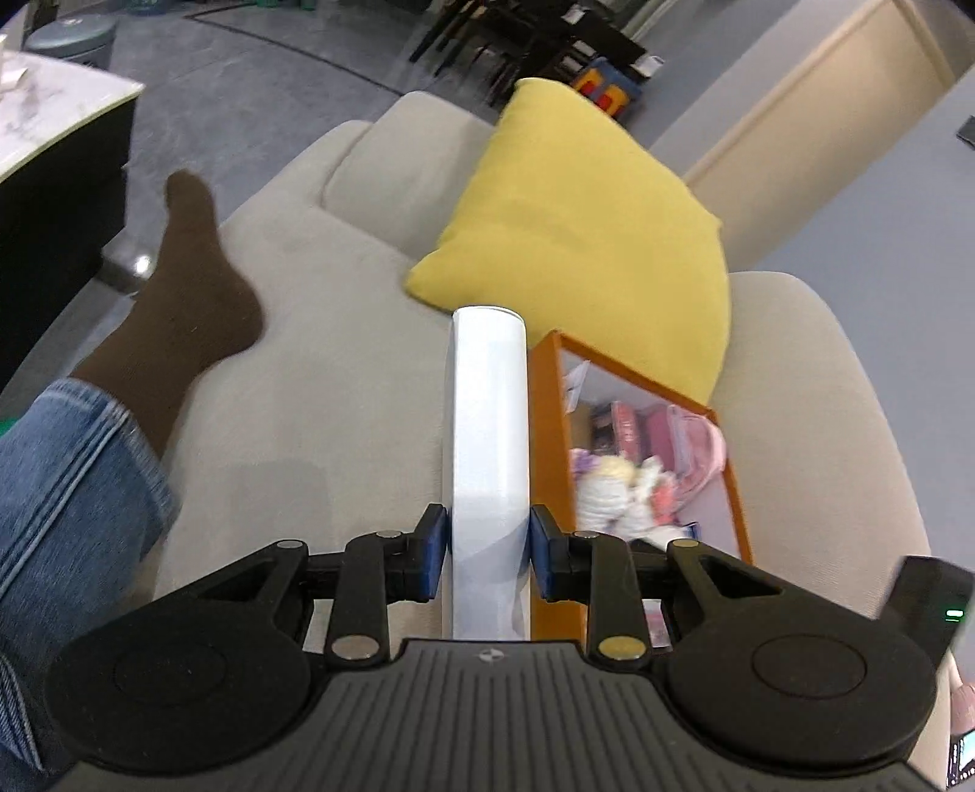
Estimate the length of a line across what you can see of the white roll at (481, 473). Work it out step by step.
Real span ≈ 2.5 cm
Edges: (448, 473), (529, 473)
Apparent span = 529 - 448 = 81 px
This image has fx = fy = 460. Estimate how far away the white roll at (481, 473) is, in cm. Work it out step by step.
Depth = focal length · real span / apparent span = 460 · 2.5 / 81 = 14.2 cm
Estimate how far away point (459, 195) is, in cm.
55.5
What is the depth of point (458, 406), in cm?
14.1
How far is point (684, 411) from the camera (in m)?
0.440
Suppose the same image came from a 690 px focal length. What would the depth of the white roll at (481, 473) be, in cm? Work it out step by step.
Depth = focal length · real span / apparent span = 690 · 2.5 / 81 = 21.3 cm
